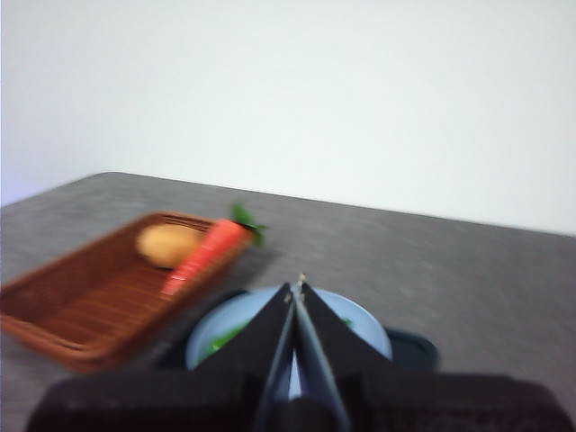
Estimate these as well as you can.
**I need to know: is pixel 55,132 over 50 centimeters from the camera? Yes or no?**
yes

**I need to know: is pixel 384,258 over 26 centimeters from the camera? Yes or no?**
yes

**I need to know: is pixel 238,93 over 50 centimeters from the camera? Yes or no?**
yes

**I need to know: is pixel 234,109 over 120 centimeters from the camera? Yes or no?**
no

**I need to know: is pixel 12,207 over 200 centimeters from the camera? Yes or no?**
no

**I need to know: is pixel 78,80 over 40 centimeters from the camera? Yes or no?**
yes

